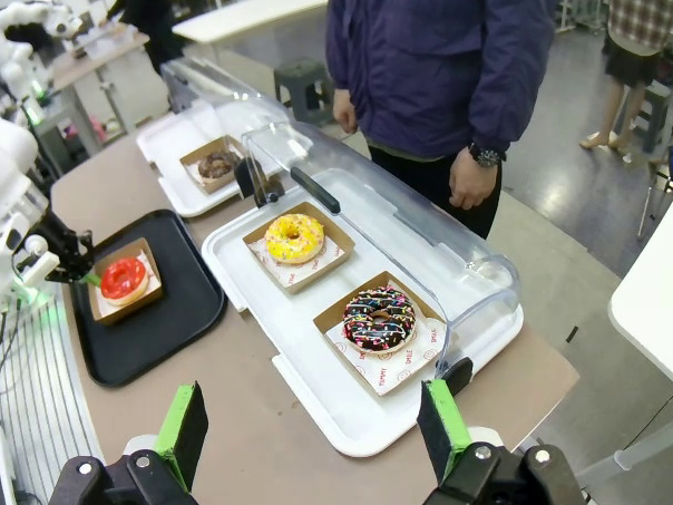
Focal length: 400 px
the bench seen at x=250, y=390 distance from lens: 503 mm
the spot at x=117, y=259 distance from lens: 679 mm
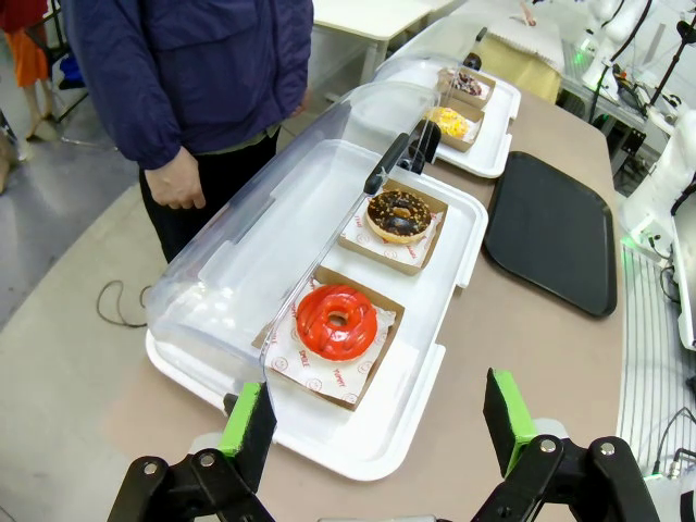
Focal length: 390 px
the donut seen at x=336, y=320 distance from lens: 441 mm
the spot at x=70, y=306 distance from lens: 1305 mm
